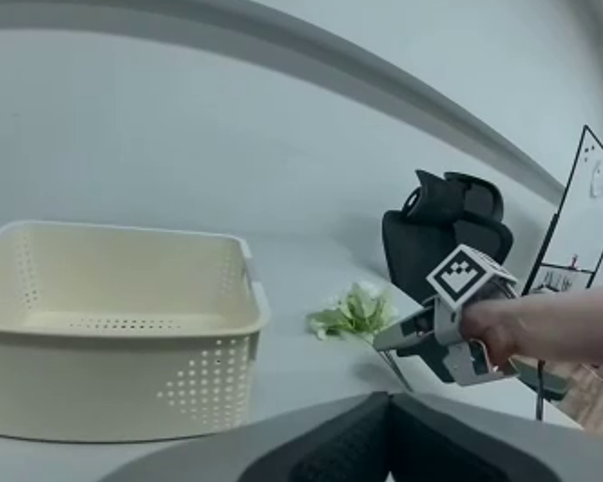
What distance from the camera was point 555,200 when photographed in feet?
6.026

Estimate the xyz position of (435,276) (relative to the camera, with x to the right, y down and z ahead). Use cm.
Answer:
(15.8, 4.2, 29.8)

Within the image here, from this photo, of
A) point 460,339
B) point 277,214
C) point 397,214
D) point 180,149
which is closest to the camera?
point 460,339

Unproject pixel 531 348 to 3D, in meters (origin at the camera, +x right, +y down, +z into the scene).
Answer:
(0.236, 0.115, 0.206)

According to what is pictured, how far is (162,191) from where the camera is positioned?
3.236ft

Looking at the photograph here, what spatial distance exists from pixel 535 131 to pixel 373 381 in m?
1.938

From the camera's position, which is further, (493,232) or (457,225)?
(457,225)

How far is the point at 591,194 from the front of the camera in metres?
1.152

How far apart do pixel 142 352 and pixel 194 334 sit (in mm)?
44

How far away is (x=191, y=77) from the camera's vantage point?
0.893 metres

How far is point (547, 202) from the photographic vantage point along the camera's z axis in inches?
70.92

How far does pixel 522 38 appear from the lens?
1060 millimetres

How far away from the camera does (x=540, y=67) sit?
3.828ft

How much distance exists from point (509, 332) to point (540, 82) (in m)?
1.977

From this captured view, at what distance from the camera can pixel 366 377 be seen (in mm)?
365

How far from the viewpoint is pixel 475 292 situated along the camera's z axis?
0.821 ft

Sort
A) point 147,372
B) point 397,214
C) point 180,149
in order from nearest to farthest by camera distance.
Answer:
point 147,372
point 397,214
point 180,149

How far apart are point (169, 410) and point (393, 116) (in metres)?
1.290

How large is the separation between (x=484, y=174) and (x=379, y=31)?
43.27 inches

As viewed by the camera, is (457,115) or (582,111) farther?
(582,111)

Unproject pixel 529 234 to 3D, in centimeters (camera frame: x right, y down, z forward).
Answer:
(196.6, -9.8, 184.5)

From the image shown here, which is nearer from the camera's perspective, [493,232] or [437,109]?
[493,232]

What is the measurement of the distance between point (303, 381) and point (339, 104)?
1050 millimetres
